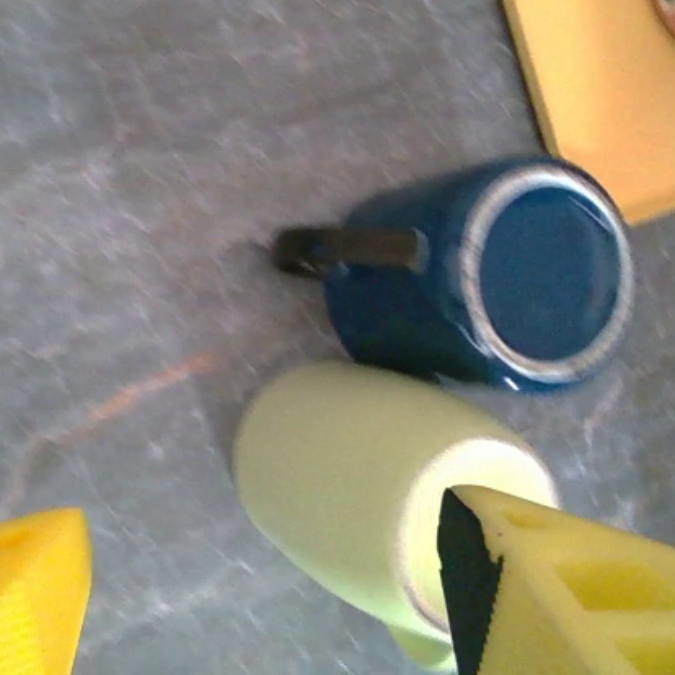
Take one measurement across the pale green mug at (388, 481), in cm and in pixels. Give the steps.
True size ≈ 7.2 cm
Opposite edges: (320, 582), (449, 394)
Size in the image = √((449 - 320)² + (582 - 394)²) = 228 px
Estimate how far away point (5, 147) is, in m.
0.24
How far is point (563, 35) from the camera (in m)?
0.32
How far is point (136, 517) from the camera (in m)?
0.25
